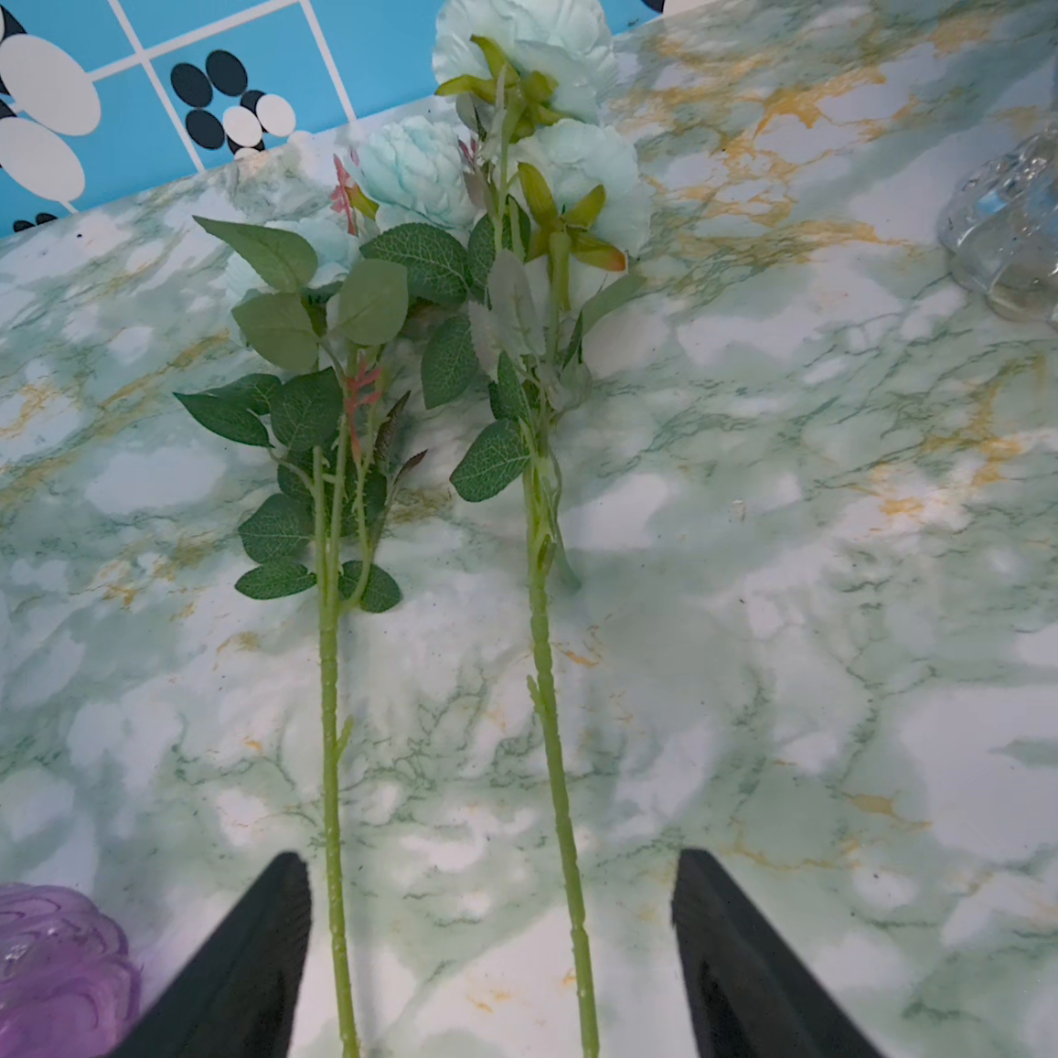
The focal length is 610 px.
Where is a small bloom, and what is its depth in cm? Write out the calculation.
Pixel: (413, 169)
Edges: (364, 192), (465, 167)
Span in pixels = √((465 - 364)² + (192 - 167)²) = 104 px
True span ≈ 4.6 cm
Depth = focal length × true span / span in pixels = 610 × 4.6 / 104 = 27.0 cm
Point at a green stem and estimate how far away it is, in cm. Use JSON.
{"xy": [541, 546], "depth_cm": 21.8}
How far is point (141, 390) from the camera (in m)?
0.352
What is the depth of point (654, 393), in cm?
26.4
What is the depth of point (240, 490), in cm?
30.0
